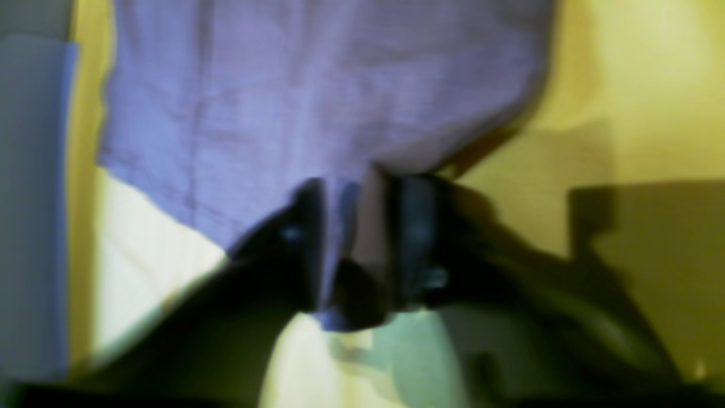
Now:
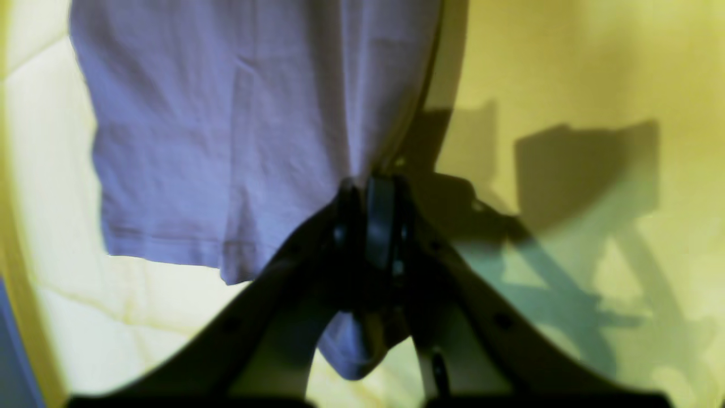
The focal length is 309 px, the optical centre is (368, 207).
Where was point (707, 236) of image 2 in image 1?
out of view
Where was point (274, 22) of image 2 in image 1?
out of view
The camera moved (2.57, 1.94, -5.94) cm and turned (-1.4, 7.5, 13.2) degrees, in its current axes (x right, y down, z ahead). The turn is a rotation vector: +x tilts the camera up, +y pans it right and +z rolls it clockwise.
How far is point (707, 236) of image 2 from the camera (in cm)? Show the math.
Same point in image 1: out of view, so can't triangulate
Depth ≈ 10.8 cm
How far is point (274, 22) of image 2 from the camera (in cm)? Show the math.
Same point in image 1: out of view, so can't triangulate
Depth ≈ 13.4 cm
